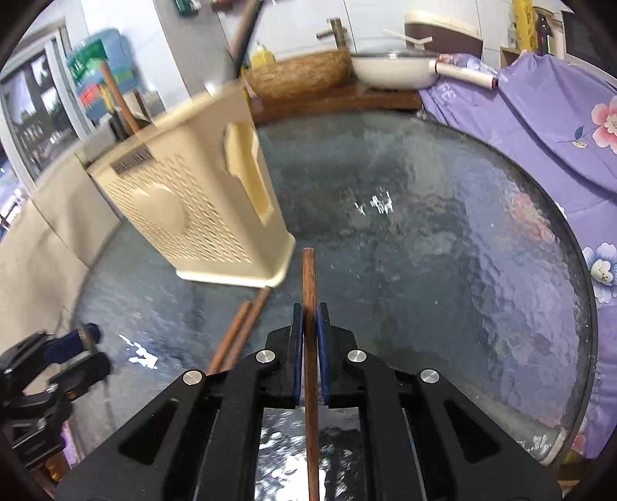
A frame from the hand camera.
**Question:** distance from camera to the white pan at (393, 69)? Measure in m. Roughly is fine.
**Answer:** Around 0.47 m.

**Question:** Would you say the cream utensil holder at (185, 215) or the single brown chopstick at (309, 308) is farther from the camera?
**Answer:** I think the cream utensil holder.

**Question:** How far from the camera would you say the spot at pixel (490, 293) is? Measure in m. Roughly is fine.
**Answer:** The camera is 0.15 m from the spot at pixel (490, 293).

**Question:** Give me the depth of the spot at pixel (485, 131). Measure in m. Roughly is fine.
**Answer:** Looks like 0.42 m.

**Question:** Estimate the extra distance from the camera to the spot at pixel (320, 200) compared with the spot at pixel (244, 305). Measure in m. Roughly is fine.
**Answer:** 0.08 m.

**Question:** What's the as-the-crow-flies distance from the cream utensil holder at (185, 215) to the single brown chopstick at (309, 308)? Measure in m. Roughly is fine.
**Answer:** The distance is about 0.11 m.

